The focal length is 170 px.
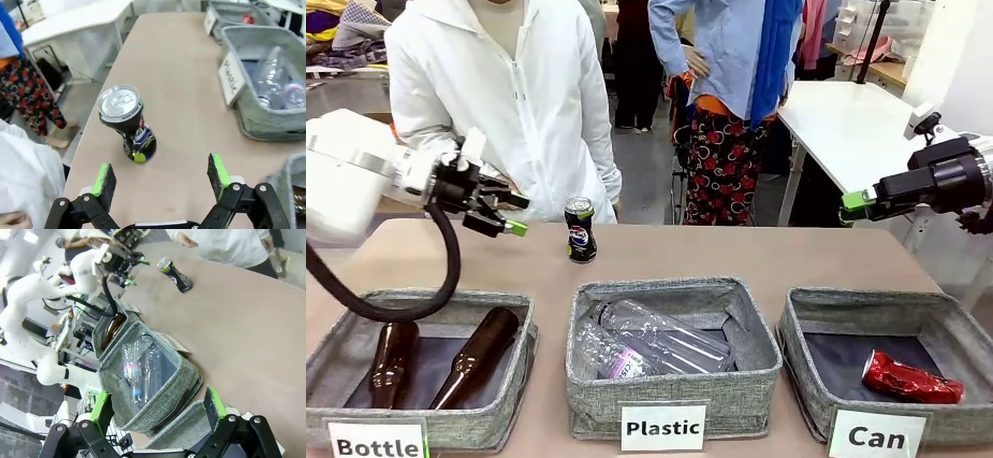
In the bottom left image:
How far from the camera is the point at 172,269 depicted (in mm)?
501

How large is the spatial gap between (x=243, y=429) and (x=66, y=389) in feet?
7.810

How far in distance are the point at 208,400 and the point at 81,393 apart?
0.976m

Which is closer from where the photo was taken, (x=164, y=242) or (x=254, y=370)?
(x=254, y=370)

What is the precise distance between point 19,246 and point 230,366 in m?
5.349

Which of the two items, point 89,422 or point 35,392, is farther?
point 35,392

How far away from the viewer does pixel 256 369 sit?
1.016 feet

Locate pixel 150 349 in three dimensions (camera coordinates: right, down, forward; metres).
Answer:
(-0.010, 0.005, 0.548)

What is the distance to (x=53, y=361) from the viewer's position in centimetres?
81.2

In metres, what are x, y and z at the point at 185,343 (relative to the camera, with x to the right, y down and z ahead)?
(0.089, -0.012, 0.483)

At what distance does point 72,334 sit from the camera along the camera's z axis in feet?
7.516

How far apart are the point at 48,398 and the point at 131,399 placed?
374.6cm

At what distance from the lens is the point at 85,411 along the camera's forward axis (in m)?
0.897

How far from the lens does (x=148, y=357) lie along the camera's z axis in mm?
534

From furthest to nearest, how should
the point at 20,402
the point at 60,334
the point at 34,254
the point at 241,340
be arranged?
1. the point at 34,254
2. the point at 20,402
3. the point at 60,334
4. the point at 241,340

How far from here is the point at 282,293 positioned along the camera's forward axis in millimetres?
315

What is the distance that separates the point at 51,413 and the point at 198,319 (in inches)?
155.64

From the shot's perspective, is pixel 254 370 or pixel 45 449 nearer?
pixel 45 449

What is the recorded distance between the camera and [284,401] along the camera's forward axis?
0.796ft

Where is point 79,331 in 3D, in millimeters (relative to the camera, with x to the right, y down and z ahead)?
(-1050, -228, 2300)

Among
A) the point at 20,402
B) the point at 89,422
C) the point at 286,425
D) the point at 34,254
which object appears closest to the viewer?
the point at 89,422

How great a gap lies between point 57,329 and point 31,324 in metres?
3.165

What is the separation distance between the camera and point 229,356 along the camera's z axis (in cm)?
36.7
